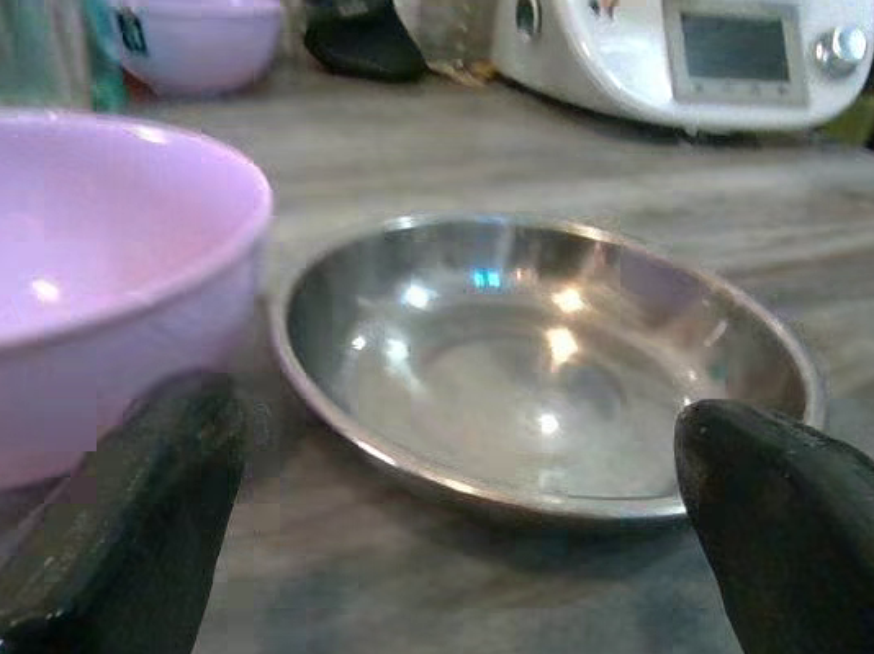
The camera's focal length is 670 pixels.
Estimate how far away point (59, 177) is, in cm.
20.2
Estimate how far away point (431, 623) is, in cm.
14.2
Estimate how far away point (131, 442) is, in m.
0.075
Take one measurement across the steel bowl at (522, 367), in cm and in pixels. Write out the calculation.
Physical size ≈ 14.6 cm
Edges: (274, 337), (823, 405)
Size in pixels = √((823 − 274)² + (405 − 337)²) = 553 px
